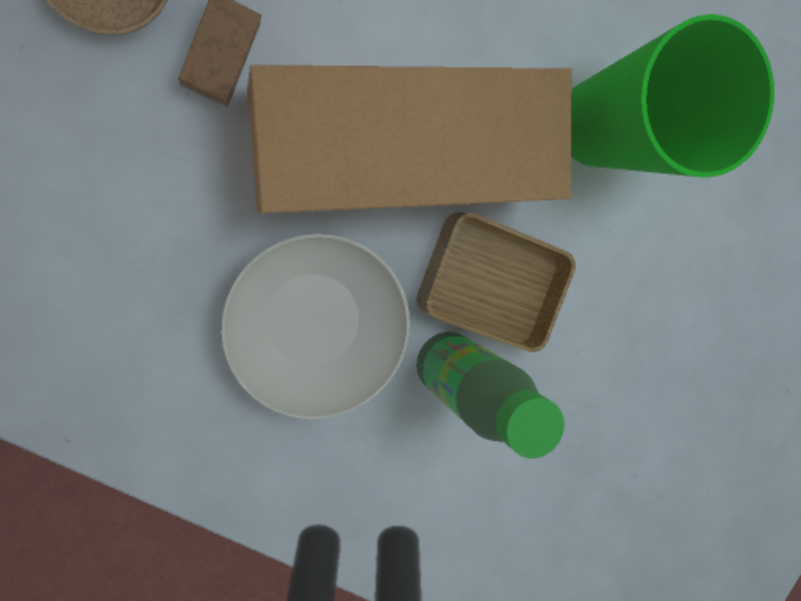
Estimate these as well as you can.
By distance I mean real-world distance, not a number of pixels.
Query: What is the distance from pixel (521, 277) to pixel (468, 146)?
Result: Approx. 12.2 cm
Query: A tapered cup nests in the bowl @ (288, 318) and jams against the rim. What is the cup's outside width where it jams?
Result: Approx. 10.6 cm
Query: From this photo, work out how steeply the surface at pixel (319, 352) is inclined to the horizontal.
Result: Approx. 0°
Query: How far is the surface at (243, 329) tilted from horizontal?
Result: Approx. 44°
